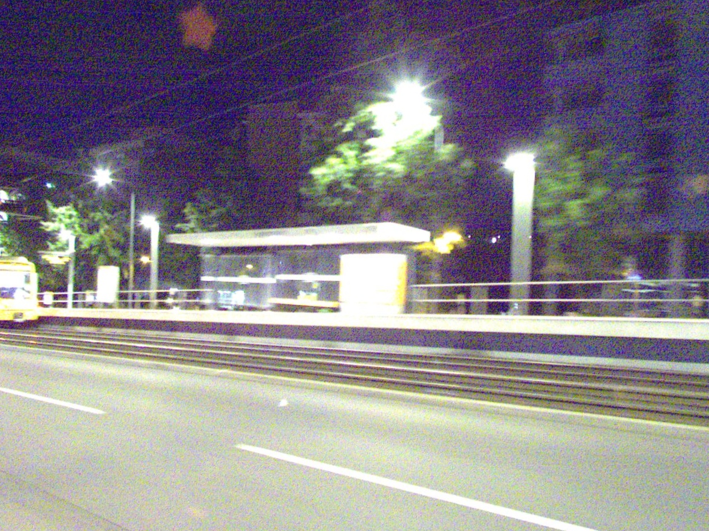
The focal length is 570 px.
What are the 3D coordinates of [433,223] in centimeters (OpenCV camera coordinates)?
(425, -220, 3209)

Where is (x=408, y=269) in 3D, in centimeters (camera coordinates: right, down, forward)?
(170, 14, 1862)

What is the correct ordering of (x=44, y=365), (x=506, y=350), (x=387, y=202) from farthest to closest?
(x=387, y=202) > (x=506, y=350) > (x=44, y=365)

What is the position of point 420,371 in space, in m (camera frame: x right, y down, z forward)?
(1.20, 1.93, 10.75)

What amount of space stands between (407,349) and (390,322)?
106 centimetres

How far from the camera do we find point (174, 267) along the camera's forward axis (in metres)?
54.5

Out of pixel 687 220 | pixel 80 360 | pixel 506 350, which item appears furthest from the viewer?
pixel 687 220

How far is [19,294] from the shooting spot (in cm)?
2811

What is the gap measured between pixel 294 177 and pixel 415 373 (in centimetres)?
5358

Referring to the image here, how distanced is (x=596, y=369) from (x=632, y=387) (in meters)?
2.55

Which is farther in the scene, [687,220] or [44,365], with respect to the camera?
[687,220]

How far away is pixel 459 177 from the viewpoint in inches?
1275

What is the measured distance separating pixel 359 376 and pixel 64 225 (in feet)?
150

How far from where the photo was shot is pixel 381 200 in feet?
104

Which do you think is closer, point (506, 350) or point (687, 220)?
point (506, 350)

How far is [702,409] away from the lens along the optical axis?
8.12 m

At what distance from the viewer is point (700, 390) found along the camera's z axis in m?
9.97

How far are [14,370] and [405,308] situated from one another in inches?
451

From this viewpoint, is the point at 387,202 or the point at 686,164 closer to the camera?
the point at 387,202

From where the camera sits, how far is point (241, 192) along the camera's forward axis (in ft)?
125

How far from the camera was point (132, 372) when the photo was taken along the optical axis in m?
11.0

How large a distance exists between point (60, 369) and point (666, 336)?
500 inches

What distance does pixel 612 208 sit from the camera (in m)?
24.6
